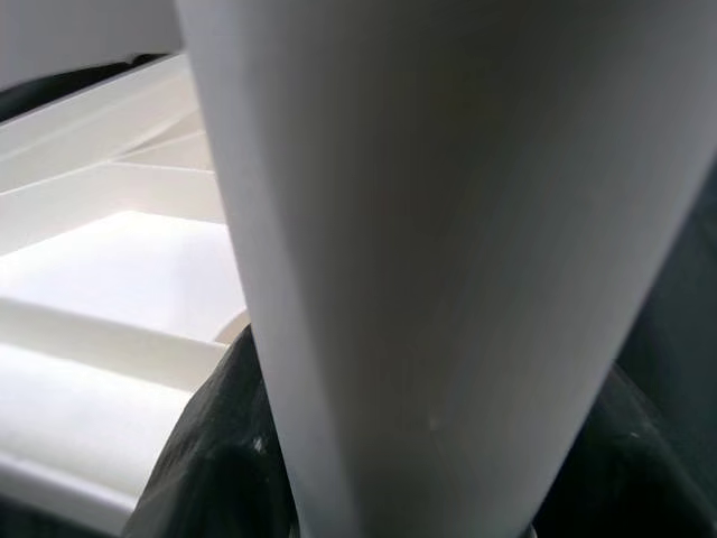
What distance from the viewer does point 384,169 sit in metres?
0.046

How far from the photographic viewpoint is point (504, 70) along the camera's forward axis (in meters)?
0.042

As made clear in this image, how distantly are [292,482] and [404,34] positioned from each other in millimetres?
58

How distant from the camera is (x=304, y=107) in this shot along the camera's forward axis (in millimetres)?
47

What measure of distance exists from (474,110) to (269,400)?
0.147ft

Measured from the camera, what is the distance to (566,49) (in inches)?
1.64

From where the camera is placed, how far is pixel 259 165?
0.054 m

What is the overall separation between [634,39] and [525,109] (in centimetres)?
1.2

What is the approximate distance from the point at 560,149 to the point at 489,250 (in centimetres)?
1.2

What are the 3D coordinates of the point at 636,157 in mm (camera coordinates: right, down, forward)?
(31, -12, 51)

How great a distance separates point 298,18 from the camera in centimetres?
4.4

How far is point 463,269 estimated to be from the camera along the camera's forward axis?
50mm

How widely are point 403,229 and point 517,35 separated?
2.1 centimetres

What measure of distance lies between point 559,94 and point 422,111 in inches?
0.52

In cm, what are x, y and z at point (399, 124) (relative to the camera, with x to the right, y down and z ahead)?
(0.4, -1.3, 4.4)

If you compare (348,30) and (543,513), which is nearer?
(348,30)

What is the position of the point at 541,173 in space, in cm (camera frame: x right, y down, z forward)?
(1.9, -0.9, 4.6)

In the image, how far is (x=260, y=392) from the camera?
0.206 ft

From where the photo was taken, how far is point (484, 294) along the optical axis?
52mm
